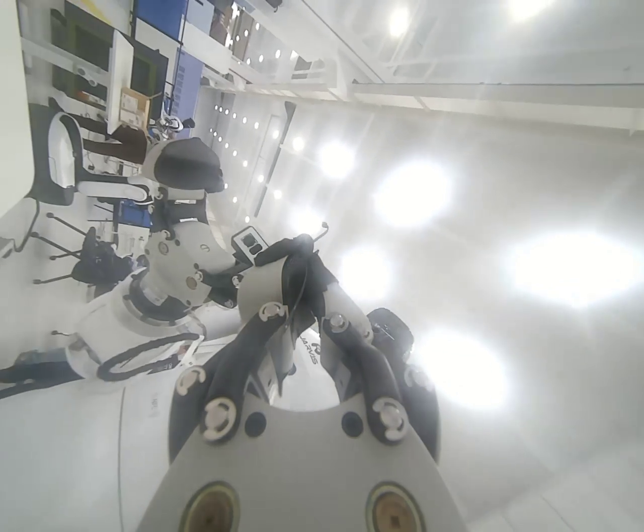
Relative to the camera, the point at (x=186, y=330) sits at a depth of 26 cm.
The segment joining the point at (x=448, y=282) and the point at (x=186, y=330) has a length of 253 cm.
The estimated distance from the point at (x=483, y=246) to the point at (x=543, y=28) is 177 cm.
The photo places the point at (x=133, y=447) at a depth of 24 cm.
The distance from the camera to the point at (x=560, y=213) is 169 cm.
